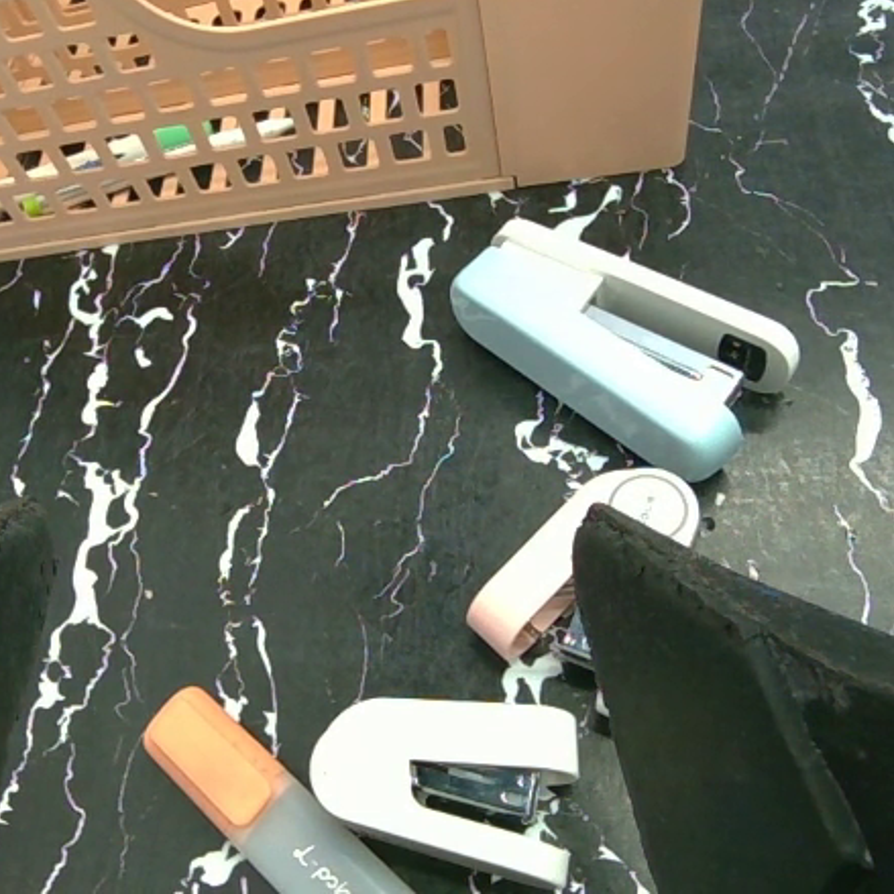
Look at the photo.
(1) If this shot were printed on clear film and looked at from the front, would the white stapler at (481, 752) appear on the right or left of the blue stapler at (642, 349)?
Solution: left
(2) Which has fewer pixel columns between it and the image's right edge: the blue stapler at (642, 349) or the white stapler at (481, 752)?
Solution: the blue stapler
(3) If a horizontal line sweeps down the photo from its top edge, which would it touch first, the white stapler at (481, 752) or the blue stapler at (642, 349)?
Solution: the blue stapler
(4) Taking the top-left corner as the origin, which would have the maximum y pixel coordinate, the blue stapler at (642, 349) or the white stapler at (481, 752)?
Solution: the white stapler
